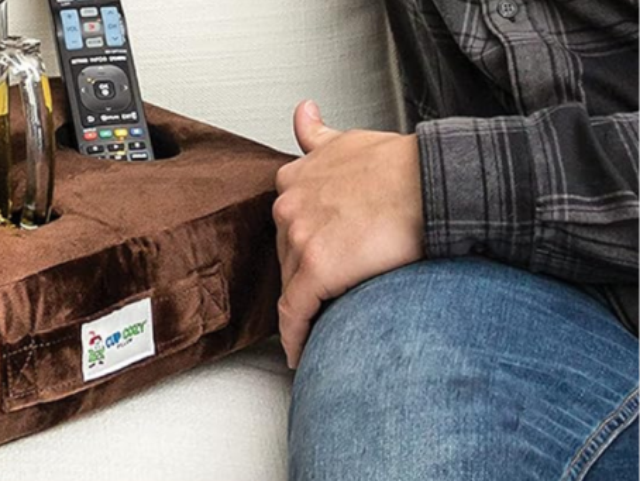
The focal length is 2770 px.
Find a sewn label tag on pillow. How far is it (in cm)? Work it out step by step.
Location: (117, 340)
Opposite edges: (82, 370), (151, 312)
Size in the image = √((151 - 82)² + (370 - 312)²) = 90 px
Actual size ≈ 5.1 cm
Distance = focal length · actual size / size in the image = 2770 · 5.1 / 90 = 157.0 cm
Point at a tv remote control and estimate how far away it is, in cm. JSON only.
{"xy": [92, 30], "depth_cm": 176.1}
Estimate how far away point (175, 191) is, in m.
1.637
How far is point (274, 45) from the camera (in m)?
1.824
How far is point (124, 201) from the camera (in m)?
1.623
